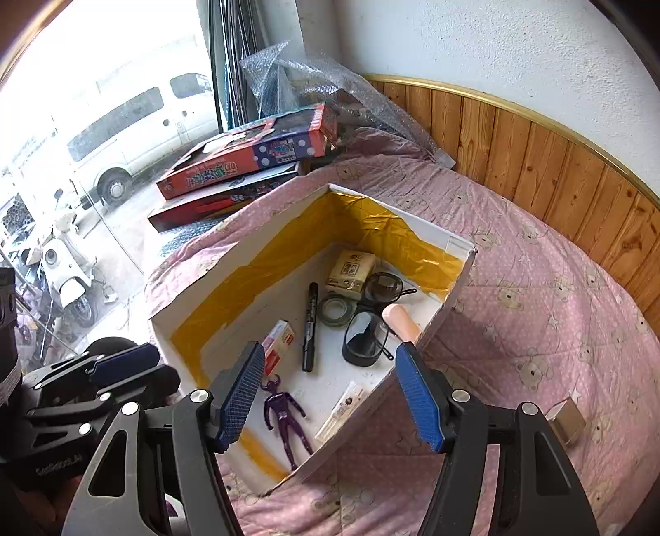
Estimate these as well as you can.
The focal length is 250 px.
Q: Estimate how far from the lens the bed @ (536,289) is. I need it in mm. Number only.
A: 321
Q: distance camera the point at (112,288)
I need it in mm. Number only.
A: 1804
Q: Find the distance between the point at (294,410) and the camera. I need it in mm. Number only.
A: 268
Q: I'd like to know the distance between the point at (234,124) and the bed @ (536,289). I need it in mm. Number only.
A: 1010
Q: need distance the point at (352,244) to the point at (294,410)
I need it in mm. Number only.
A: 262
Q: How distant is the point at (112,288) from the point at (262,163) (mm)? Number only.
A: 2378
